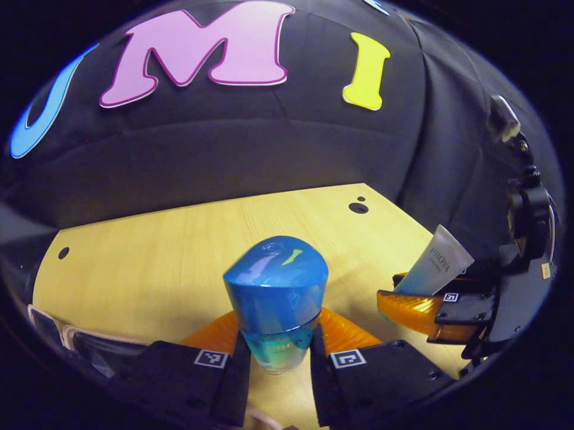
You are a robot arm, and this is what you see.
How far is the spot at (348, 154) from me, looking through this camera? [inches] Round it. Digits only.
19
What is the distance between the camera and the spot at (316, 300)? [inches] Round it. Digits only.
3
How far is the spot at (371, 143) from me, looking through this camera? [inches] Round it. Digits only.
18
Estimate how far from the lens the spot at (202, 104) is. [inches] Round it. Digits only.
10
